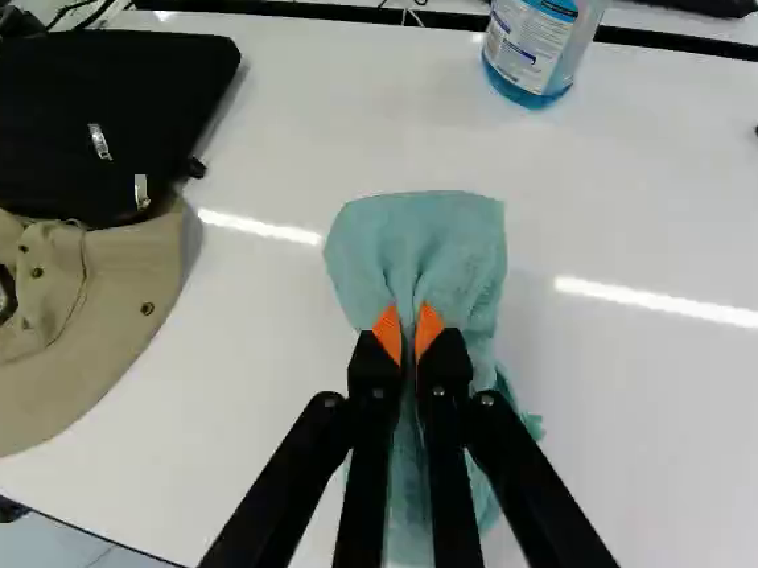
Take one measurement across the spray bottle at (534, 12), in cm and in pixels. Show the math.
Physical span ~ 10.4 cm
Edges: (492, 4), (598, 25)
Span in the image = sqrt((598 - 492)**2 + (25 - 4)**2) = 108 px
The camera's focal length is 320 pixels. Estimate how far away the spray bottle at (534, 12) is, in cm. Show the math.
Depth = focal length * physical span / span in the image = 320 * 10.4 / 108 = 30.8 cm
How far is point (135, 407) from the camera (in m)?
0.252
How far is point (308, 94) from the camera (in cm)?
38.0
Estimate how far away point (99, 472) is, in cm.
23.4
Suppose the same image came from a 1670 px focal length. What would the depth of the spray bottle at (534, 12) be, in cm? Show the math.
Depth = focal length * physical span / span in the image = 1670 * 10.4 / 108 = 160.8 cm
